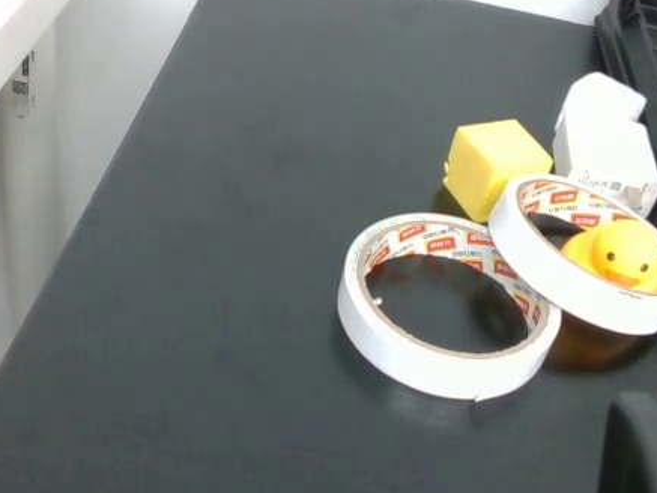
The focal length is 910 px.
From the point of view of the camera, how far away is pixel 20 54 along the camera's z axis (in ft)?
1.687

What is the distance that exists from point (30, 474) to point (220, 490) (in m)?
0.062

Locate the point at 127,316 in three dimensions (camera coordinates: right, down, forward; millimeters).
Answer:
(-79, 28, 360)

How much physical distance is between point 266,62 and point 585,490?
30.5 centimetres

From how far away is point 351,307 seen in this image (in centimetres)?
37.0

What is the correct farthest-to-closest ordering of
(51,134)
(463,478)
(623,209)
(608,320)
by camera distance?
(51,134) > (623,209) > (608,320) > (463,478)

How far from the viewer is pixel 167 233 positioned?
0.401 meters

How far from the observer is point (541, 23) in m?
0.643

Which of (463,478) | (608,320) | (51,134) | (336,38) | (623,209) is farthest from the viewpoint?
(51,134)

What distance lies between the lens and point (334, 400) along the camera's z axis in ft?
1.139

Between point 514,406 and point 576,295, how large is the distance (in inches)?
2.18

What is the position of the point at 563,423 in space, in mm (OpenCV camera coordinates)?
(92, 69, 361)

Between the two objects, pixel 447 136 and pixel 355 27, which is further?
pixel 355 27

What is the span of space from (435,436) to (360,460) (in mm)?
33

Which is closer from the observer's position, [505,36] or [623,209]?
[623,209]

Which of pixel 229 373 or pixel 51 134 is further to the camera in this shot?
pixel 51 134

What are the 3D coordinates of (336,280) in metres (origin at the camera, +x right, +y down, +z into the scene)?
(0.003, 0.015, 0.399)

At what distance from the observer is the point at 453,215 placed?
450mm

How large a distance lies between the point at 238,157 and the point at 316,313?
112 millimetres

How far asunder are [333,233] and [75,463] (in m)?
0.165

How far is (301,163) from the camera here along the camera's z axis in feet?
1.514

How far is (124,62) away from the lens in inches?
29.21

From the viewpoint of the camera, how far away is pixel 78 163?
0.813 m
